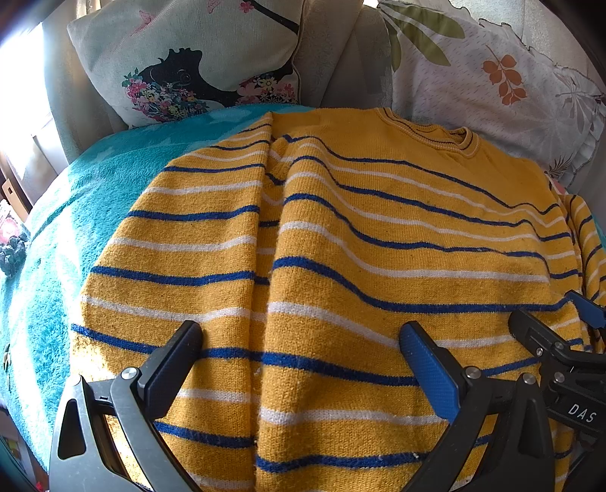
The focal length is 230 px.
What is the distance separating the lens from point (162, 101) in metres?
0.237

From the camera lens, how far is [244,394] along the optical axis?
0.085 meters

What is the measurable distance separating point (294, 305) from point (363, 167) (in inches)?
5.17

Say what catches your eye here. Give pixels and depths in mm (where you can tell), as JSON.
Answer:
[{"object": "yellow sweater", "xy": [378, 242], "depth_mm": 136}, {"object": "teal blanket", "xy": [76, 211]}]

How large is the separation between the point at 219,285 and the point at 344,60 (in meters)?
0.349

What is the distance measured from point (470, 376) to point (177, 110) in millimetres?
412

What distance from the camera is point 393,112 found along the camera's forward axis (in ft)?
0.842

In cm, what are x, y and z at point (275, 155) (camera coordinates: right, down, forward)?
(-2.0, -7.8, 17.3)

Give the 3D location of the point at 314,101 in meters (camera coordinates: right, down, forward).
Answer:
(0.022, -0.251, 0.323)

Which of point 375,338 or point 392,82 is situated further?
point 392,82

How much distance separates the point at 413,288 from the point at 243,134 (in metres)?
0.197

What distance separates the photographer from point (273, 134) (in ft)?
0.647

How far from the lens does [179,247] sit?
128mm

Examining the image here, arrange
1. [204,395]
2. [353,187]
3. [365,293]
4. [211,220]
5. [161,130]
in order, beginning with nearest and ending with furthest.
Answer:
[204,395] → [365,293] → [211,220] → [353,187] → [161,130]

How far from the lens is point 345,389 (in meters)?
0.077

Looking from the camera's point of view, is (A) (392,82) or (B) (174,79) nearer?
(B) (174,79)

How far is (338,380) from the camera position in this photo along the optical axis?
0.255ft

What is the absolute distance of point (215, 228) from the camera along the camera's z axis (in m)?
0.132
